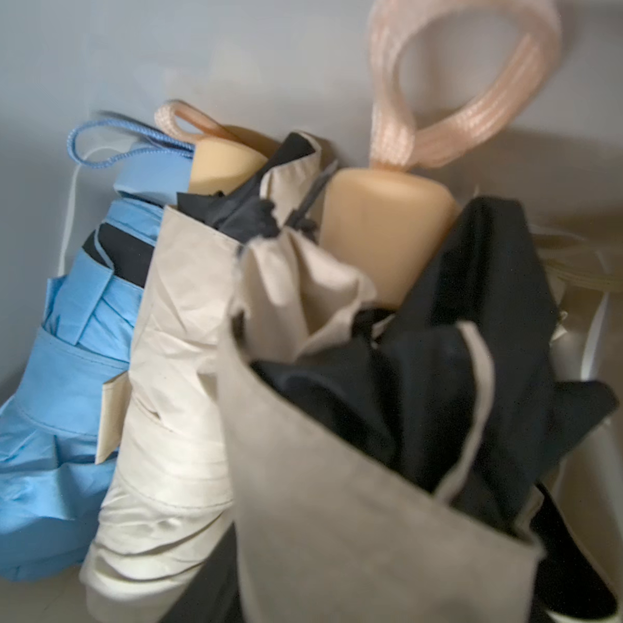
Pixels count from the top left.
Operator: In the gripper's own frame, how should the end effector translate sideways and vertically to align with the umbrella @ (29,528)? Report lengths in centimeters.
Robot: left 12.7 cm / down 4.5 cm
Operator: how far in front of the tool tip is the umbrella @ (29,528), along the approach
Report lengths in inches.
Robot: about 0.8 in
